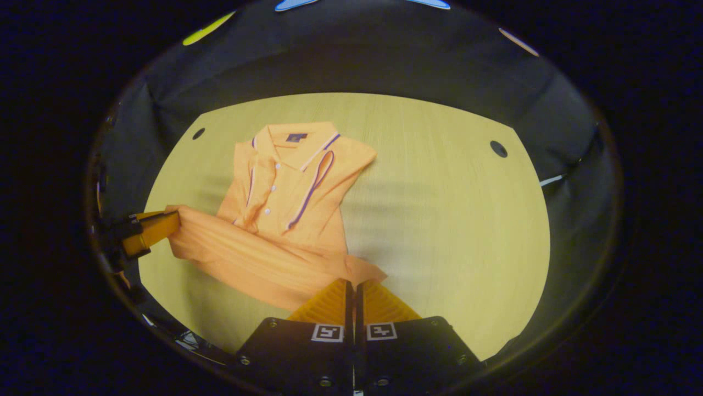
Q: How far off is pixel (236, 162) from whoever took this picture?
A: Maybe 12 inches.
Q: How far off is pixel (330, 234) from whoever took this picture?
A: 9 inches or so.
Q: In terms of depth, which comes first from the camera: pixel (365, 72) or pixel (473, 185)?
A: Pretty sure it's pixel (473, 185).
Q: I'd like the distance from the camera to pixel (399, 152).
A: Roughly 12 inches.
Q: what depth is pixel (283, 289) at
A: 7 inches, roughly.
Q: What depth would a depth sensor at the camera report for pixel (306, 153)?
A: Estimated at 12 inches.
